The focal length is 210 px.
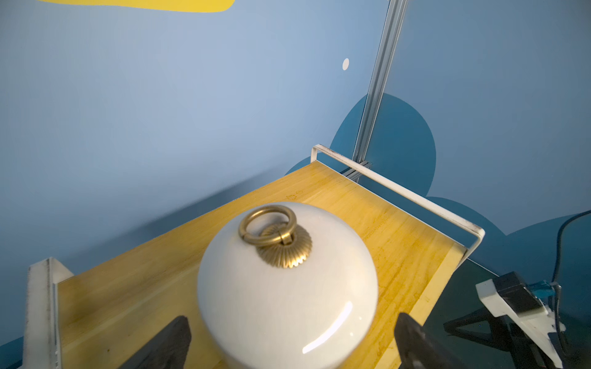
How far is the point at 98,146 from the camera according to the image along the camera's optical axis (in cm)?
27.1

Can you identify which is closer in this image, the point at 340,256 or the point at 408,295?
the point at 340,256

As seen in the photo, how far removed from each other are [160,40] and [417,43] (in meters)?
0.61

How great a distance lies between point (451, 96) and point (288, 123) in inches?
16.94

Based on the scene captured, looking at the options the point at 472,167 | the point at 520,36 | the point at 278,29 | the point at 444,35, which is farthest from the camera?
the point at 472,167

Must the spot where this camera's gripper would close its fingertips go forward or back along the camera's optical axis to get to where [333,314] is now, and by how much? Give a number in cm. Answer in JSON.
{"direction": "back", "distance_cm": 2.5}

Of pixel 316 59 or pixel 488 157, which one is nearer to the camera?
pixel 316 59

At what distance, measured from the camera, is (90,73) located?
235mm

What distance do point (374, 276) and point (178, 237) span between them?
0.18 m

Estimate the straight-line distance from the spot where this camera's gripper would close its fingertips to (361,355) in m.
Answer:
0.07

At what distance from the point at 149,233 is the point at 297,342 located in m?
0.41

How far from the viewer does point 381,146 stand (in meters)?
0.72

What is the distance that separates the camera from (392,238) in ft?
0.68

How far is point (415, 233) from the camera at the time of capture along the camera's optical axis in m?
0.21

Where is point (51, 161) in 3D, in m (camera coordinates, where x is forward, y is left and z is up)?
(0.247, 0.288, 0.043)

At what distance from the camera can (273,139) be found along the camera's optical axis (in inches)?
19.01

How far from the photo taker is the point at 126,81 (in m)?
0.26

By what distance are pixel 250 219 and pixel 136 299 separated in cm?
12.7

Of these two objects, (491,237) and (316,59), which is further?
(491,237)

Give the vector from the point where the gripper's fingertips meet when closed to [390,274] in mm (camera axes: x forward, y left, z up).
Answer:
(81, -84, -10)

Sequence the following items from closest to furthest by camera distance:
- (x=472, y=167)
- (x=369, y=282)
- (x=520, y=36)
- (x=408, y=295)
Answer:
(x=369, y=282) → (x=408, y=295) → (x=520, y=36) → (x=472, y=167)

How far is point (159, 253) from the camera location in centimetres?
18.2

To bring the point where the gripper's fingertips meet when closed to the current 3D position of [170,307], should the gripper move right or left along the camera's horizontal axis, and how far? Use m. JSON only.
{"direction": "left", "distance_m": 0.087}

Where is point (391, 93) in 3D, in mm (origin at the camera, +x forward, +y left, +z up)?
(635, -307, 303)

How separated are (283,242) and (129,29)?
0.32 metres

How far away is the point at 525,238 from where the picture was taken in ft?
1.73

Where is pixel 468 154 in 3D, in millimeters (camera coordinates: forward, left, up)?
(551, -472, 110)
